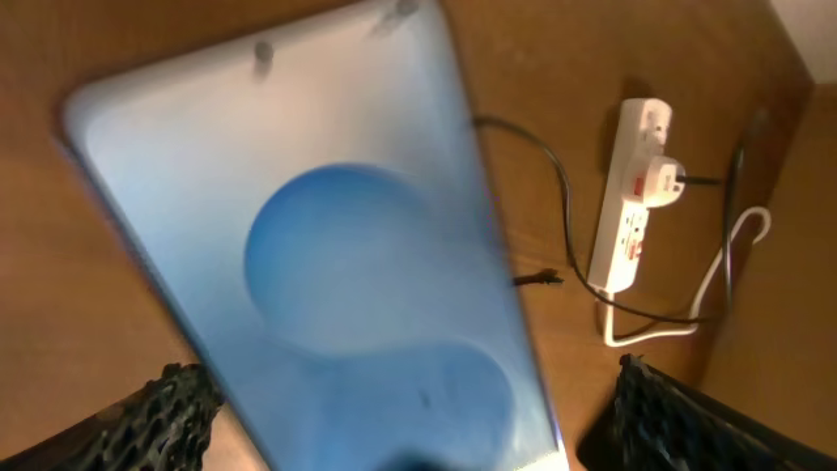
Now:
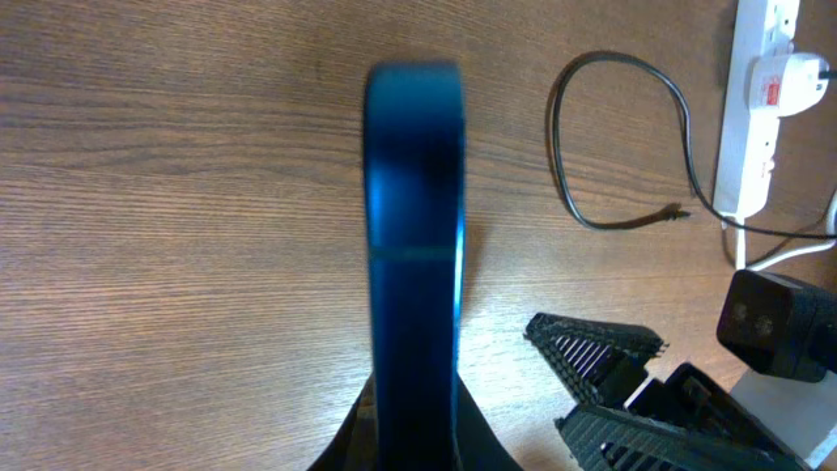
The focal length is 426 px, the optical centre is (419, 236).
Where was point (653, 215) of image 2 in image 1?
[530, 276]
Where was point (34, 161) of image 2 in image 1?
out of view
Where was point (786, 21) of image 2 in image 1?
[658, 128]
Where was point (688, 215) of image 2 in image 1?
[561, 282]
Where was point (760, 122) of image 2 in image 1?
[630, 209]
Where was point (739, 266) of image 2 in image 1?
[607, 338]
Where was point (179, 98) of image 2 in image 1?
[25, 68]
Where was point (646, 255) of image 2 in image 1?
[520, 314]
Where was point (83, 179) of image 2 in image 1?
out of view
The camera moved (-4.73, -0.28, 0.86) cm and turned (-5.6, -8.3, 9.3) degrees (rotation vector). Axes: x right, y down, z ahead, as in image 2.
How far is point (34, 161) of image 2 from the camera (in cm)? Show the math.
In image 1: out of view, so can't triangulate
Estimated depth ≈ 17.9 cm
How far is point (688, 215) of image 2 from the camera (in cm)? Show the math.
In image 1: (561, 282)
Lens distortion: small
Corrected for the turn = (561, 282) rotated by (5.6, 8.3, -9.3) degrees = (635, 212)
Shift in x = 635 - 688 = -53 px
Pixels from centre = 635 - 419 = 216 px
Depth = (focal length · move right - pixels from centre · move ahead) / shift = (426 · (-4.73) - 216 · 0.86) / (-53) = (-2014.98 - 185.76) / (-53) = -2200.74 / (-53) = 41.5 cm
